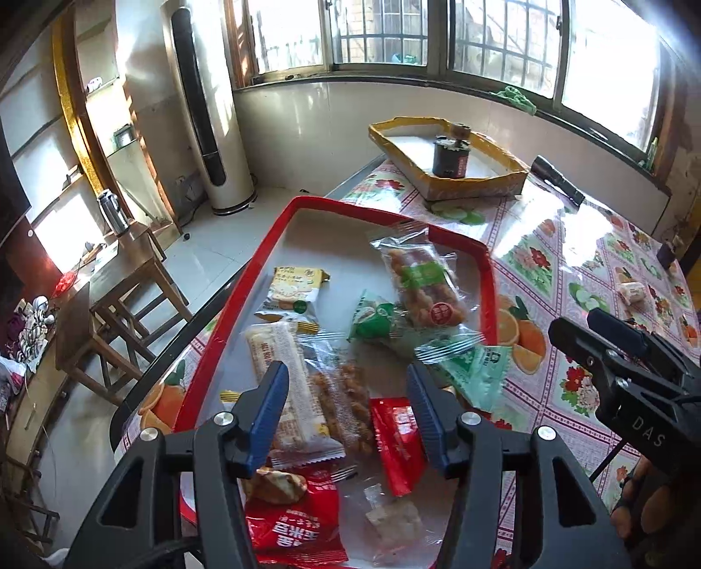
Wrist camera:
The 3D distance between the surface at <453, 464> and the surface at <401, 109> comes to one hundred thirty-five centimetres.
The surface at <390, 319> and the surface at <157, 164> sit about one hundred eighty-five centimetres from each other.
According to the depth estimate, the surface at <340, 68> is one hundred five centimetres from the camera.
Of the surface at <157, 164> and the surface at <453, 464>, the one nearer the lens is the surface at <453, 464>.
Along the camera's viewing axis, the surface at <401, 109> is one hundred two centimetres out.
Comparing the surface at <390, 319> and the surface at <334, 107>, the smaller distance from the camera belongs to the surface at <390, 319>.
